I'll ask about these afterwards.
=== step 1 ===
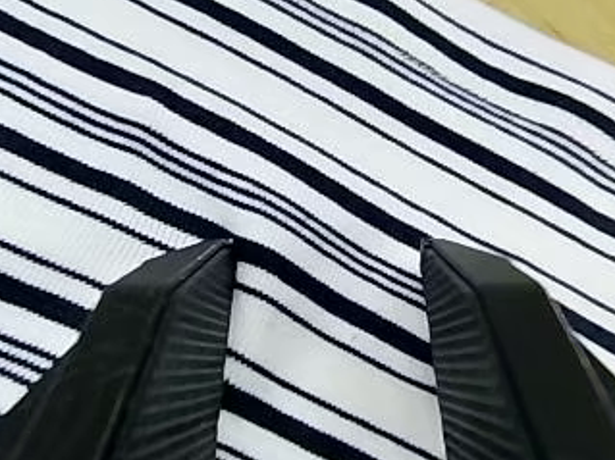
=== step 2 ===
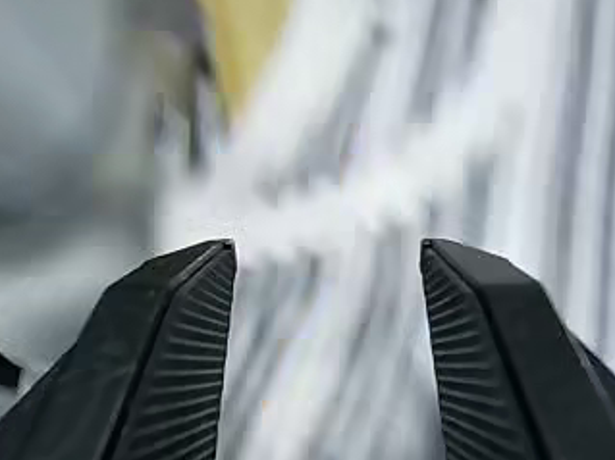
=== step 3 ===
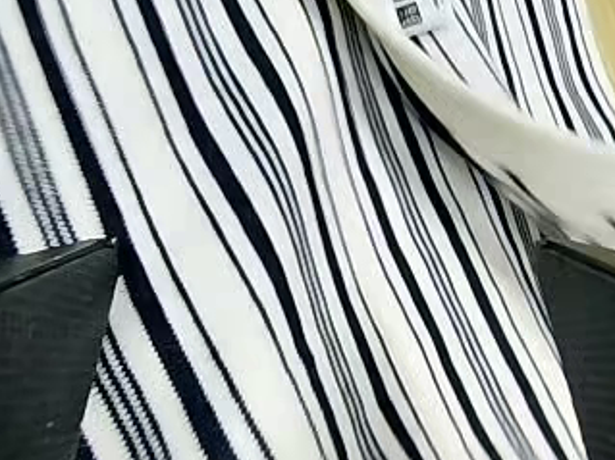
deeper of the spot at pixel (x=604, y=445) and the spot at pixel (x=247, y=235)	the spot at pixel (x=247, y=235)
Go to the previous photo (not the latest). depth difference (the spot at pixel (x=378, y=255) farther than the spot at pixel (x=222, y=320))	6.5 cm
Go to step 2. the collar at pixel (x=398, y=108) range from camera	17.6 cm
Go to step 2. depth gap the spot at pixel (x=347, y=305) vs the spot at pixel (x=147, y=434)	9.1 cm
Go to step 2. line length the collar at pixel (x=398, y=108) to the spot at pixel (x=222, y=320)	10.6 cm
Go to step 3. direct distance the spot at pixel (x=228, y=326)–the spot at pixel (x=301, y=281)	2.0 cm
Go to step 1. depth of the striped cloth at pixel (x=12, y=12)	11.1 cm
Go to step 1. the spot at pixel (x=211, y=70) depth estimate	11.3 cm
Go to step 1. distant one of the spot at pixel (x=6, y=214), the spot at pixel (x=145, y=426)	the spot at pixel (x=6, y=214)
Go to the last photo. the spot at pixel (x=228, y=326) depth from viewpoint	11.9 cm
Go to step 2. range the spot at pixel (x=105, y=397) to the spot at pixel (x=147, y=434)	0.6 cm
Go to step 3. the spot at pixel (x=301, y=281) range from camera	13.1 cm
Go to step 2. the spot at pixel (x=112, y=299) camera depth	7.4 cm
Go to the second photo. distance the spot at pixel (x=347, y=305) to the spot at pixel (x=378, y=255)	1.6 cm
